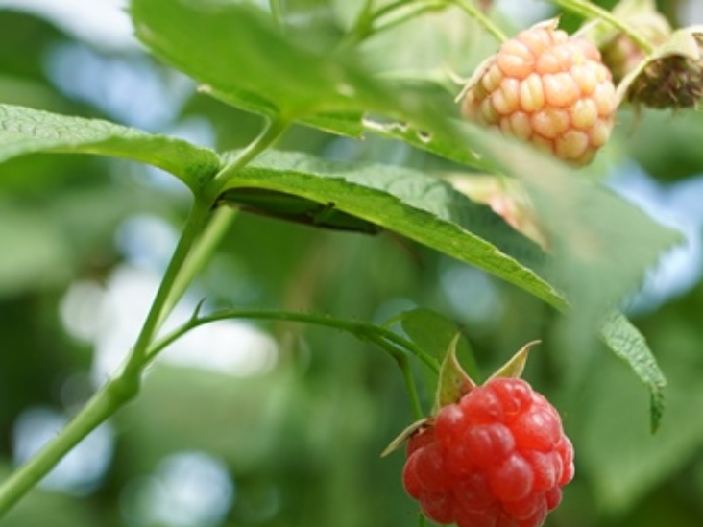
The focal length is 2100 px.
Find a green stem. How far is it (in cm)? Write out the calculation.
Position in the image: (303, 318)
Opposite edges: (162, 336), (437, 362)
Span in the image = √((437 - 162)² + (362 - 336)²) = 276 px
Physical span ≈ 3.1 cm
Distance from the camera = focal length · physical span / span in the image = 2100 · 3.1 / 276 = 23.6 cm
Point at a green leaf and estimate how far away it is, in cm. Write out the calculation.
Position in the image: (408, 212)
Opposite edges: (260, 156), (560, 298)
Span in the image = √((560 - 260)² + (298 - 156)²) = 332 px
Physical span ≈ 3.5 cm
Distance from the camera = focal length · physical span / span in the image = 2100 · 3.5 / 332 = 22.1 cm
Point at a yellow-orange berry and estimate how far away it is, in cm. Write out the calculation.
Position in the image: (545, 93)
Opposite edges: (477, 70), (614, 116)
Span in the image = √((614 - 477)² + (116 - 70)²) = 145 px
Physical span ≈ 1.7 cm
Distance from the camera = focal length · physical span / span in the image = 2100 · 1.7 / 145 = 24.6 cm
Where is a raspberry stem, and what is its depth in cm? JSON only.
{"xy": [424, 524], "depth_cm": 24.5}
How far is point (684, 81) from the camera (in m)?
0.264
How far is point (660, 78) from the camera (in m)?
0.265
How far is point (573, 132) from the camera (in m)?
0.248
